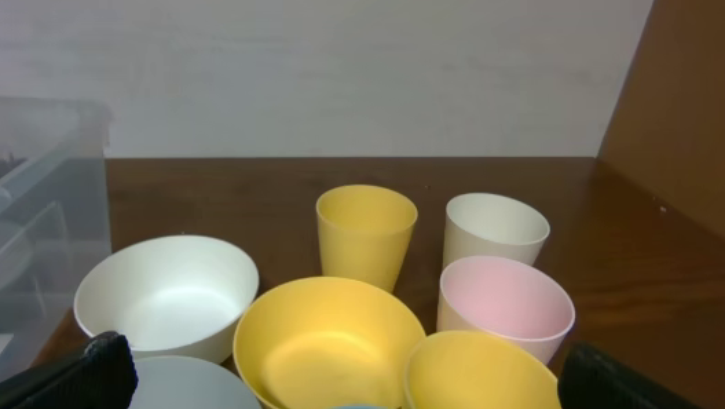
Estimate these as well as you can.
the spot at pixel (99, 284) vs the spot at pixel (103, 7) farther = the spot at pixel (103, 7)
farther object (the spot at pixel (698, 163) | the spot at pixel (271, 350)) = the spot at pixel (698, 163)
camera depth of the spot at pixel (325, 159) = 0.629 metres
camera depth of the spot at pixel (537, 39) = 0.621 metres
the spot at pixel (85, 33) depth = 0.499 metres
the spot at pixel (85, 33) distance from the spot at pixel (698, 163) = 0.749 metres
